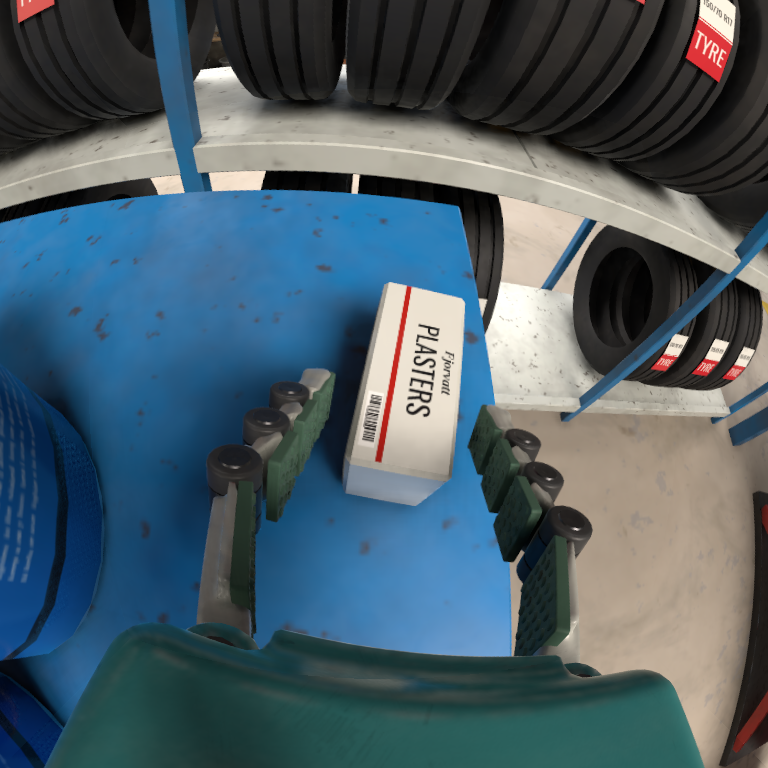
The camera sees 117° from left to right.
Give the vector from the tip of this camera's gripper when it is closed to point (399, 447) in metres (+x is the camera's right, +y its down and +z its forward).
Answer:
(-0.002, 0.005, -0.012)

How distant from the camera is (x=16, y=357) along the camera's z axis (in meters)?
0.187

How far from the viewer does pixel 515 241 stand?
1788 mm

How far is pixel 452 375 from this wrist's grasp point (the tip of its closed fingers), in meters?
0.030

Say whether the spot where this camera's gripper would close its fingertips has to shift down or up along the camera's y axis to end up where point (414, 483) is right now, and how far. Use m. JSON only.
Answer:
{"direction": "down", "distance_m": 0.021}

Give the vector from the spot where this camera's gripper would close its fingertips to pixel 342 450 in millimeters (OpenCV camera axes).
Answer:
(-30, 17, 47)

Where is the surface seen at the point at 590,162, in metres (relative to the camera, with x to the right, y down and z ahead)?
(0.422, -0.453, 0.594)

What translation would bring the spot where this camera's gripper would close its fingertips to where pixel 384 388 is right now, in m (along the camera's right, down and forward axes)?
(-0.008, -0.016, -0.002)

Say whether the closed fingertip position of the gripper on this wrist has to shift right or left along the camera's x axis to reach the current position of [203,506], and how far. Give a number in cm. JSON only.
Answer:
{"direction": "left", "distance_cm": 10.0}

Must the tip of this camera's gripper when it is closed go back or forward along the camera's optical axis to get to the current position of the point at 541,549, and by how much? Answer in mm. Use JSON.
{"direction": "back", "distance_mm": 57}

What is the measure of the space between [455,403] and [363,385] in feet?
0.123

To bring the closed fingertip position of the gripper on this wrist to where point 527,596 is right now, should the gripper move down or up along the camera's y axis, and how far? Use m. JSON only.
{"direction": "down", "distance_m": 0.039}

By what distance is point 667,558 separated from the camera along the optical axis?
1091 mm

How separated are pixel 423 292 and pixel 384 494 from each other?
96 mm

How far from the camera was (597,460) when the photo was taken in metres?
1.260

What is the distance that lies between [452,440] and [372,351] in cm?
4.9

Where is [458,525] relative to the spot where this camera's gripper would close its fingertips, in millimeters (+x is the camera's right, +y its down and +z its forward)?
(31, 56, 35)

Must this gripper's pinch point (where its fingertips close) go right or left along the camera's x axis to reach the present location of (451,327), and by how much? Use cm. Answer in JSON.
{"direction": "right", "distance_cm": 2.2}

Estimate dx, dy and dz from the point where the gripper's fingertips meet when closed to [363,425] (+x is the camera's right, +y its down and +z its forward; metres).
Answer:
(-0.016, -0.003, -0.010)

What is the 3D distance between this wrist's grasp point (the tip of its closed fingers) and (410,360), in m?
0.028
